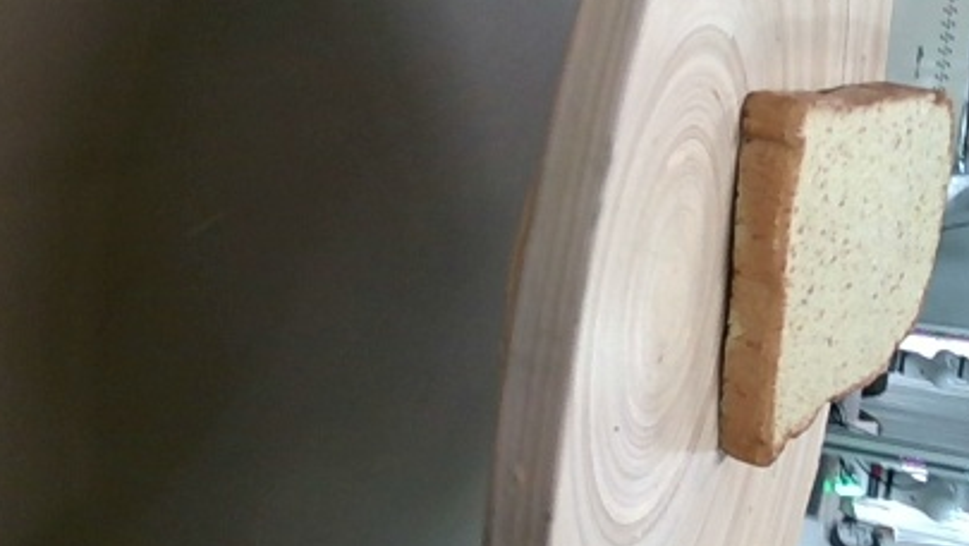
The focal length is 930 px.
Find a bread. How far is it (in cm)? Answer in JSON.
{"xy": [840, 168], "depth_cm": 20.9}
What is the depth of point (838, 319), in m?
0.229
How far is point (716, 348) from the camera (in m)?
0.212
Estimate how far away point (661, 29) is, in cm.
15.2
